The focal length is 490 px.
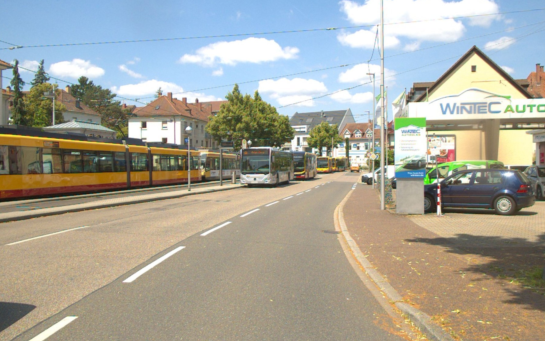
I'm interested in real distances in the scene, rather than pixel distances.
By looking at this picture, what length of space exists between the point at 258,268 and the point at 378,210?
1080 cm

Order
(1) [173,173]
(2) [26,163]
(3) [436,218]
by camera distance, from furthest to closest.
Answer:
(1) [173,173] > (2) [26,163] > (3) [436,218]

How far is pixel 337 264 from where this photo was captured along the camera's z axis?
27.1 feet

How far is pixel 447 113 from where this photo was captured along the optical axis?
22469 mm

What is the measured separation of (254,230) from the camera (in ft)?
40.5

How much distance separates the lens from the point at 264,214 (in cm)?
1666

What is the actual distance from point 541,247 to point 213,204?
44.1 feet

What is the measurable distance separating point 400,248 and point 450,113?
14.7 metres

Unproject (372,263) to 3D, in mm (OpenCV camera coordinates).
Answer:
(1668, 1481, 8172)

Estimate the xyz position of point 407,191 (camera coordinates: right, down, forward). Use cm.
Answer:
(445, 66, 1621)

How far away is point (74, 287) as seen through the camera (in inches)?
252

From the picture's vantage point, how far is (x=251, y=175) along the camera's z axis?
37734mm

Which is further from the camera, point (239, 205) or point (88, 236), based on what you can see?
point (239, 205)

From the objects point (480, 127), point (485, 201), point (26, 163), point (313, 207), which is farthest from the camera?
point (480, 127)

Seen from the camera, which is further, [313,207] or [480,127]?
[480,127]

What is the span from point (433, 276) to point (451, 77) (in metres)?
47.3

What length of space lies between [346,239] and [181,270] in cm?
496

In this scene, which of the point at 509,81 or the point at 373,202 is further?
the point at 509,81

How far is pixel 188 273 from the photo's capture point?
23.8 ft

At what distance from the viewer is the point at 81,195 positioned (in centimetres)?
2700

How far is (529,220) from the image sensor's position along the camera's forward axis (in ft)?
44.9

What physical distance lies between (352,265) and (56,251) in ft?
17.5

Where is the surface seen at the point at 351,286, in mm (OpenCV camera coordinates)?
(1089, 1516, 6774)
